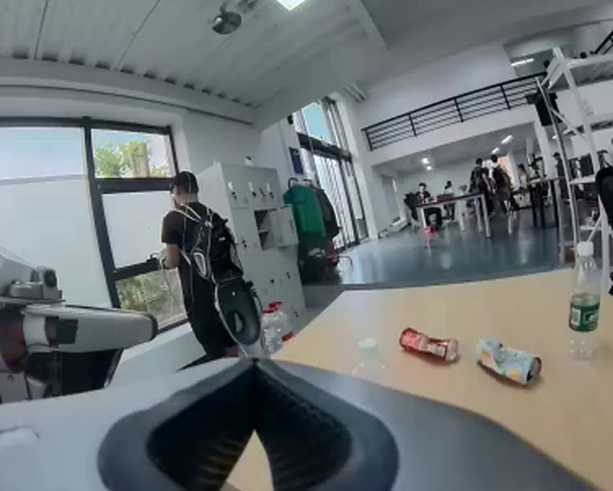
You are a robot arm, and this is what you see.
distant one of the spot at pixel <413, 35>, the spot at pixel <100, 266>: spot at pixel <413, 35>
distance between the spot at pixel <287, 261> and the spot at pixel <413, 35> (meters): 2.7
3D dist the spot at pixel <333, 36> to the spot at pixel <36, 136> (meters): 3.0
distance the spot at pixel <147, 260> to the spot at pixel <349, 46> (meters): 3.1
deeper object, the spot at pixel <36, 136> vs the spot at pixel <349, 46>: spot at pixel <349, 46>
sensor-to-spot at pixel <333, 36> distance (meters): 2.0
which farther the spot at pixel <147, 260> or the spot at pixel <287, 261>: spot at pixel <287, 261>
